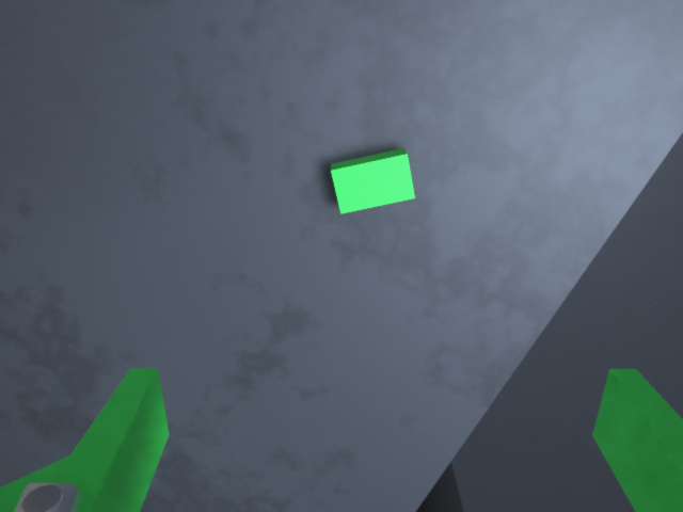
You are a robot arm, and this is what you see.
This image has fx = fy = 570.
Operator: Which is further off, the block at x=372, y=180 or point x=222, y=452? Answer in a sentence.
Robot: Checking the block at x=372, y=180 against point x=222, y=452, the farther from the camera turns out to be point x=222, y=452.
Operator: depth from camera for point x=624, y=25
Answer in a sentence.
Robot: The camera depth at point x=624, y=25 is 30.4 cm.
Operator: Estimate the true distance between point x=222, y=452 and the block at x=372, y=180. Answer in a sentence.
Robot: Taking depth into account, point x=222, y=452 and the block at x=372, y=180 are 24.0 cm apart.
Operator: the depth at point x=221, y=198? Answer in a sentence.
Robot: Point x=221, y=198 lies at roughly 34.1 cm from the camera.
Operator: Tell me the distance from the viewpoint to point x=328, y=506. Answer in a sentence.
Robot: The z-distance from the camera to point x=328, y=506 is 44.8 cm.
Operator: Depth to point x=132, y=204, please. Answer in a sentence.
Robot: Seen from the camera, point x=132, y=204 lies at a depth of 34.2 cm.
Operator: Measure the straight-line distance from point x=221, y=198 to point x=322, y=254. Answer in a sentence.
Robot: Measured point to point, point x=221, y=198 and point x=322, y=254 are 7.1 cm apart.
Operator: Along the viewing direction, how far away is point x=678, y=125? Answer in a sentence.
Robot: The z-distance from the camera to point x=678, y=125 is 32.7 cm.
